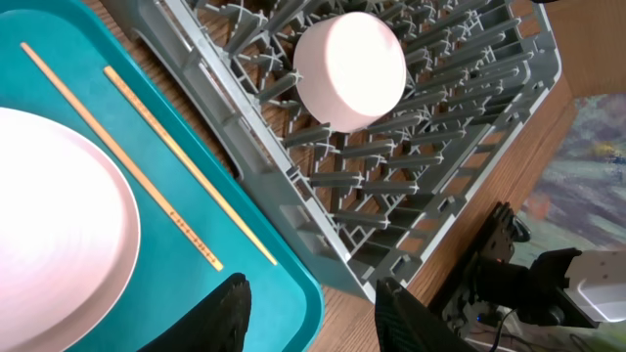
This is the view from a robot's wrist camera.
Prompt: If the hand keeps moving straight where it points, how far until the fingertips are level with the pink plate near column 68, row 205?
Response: roughly 14.1 centimetres

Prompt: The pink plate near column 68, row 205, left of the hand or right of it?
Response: left

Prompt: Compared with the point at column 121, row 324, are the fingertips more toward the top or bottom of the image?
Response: top

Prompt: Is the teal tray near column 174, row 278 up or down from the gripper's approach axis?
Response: down

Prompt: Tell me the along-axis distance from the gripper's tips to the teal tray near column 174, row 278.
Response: roughly 14.6 centimetres

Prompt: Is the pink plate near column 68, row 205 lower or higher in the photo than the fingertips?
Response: higher

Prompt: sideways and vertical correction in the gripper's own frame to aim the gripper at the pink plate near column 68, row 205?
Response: 19.2 centimetres to the left, 5.7 centimetres down

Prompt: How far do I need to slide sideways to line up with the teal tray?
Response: 12.6 centimetres to the left

